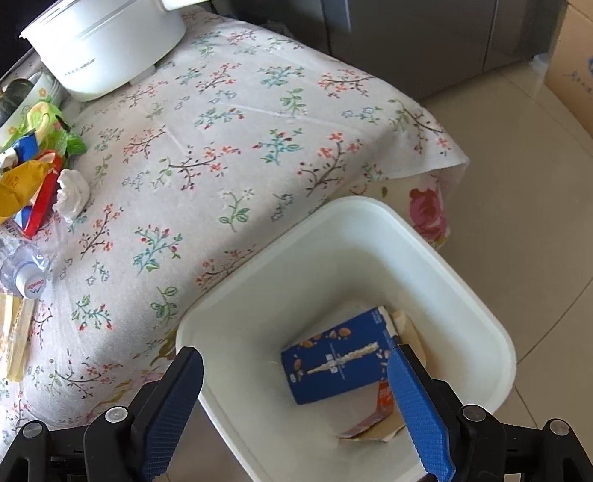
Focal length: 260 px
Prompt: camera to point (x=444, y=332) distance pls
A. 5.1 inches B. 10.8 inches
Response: B

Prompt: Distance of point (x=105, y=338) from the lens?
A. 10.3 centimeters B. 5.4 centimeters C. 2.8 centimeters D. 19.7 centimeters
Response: D

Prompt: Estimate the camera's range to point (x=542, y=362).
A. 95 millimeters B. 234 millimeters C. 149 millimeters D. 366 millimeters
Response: D

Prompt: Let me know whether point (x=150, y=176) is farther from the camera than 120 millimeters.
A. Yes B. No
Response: A

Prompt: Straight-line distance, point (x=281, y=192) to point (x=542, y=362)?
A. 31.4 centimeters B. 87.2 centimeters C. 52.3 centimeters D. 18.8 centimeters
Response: C

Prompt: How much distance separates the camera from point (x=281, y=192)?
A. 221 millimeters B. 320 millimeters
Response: A

